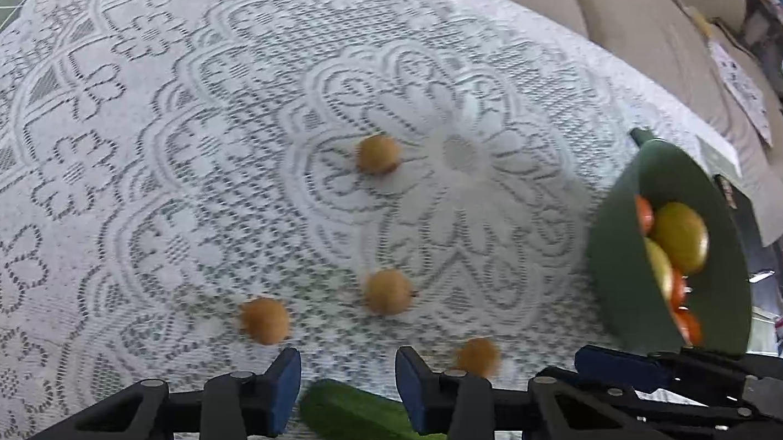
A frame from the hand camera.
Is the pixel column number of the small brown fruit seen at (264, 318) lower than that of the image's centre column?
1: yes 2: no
1: yes
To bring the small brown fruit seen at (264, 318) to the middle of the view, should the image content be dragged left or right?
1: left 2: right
2: right
